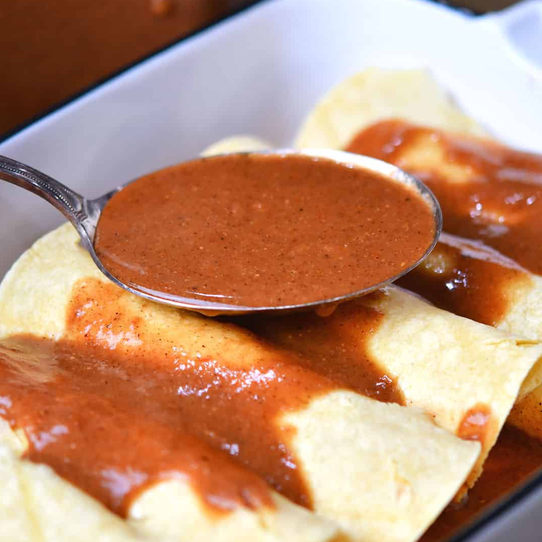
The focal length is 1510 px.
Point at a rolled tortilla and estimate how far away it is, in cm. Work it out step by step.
Pixel: (323, 430)
Opposite edges: (4, 280), (441, 508)
Size in pixels = √((441 - 4)² + (508 - 280)²) = 493 px
Real size ≈ 11.5 cm
Distance = focal length · real size / size in pixels = 1510 · 11.5 / 493 = 35.2 cm
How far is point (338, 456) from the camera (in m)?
0.35
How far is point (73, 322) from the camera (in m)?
0.40
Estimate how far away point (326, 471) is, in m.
0.35
